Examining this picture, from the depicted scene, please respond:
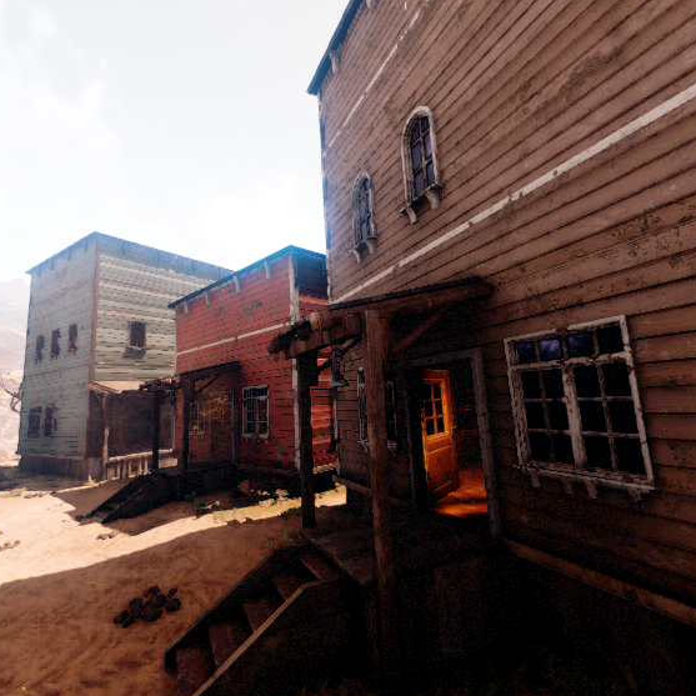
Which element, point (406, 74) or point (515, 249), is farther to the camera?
point (406, 74)

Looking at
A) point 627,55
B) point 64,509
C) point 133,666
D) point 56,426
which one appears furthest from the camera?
point 56,426

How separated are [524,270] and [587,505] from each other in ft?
8.35

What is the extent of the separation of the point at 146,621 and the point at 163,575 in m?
1.22

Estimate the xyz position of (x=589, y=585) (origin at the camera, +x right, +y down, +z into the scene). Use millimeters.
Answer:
(2413, 2364, 4135)

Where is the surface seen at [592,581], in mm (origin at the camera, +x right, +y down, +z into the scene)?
(2298, 2182, 3877)

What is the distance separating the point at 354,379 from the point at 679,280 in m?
6.05

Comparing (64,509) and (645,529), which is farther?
(64,509)

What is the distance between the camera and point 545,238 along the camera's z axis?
437 centimetres

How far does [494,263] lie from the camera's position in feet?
16.5

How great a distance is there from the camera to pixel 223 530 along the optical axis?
8.31 metres

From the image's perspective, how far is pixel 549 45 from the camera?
14.0ft

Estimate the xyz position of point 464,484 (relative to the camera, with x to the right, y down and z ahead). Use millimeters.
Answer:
(2255, 2624, 7922)

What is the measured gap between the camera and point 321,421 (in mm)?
11446

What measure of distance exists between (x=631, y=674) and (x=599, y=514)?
1.39 m

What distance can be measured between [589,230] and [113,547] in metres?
9.88

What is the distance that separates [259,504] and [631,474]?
8.52 m

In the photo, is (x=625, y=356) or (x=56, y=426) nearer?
(x=625, y=356)

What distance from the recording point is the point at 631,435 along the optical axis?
12.0ft

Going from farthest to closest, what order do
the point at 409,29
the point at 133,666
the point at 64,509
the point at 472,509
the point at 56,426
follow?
the point at 56,426 → the point at 64,509 → the point at 409,29 → the point at 472,509 → the point at 133,666

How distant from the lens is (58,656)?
15.8 ft

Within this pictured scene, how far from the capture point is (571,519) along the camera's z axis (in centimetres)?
415

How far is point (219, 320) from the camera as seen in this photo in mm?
14254
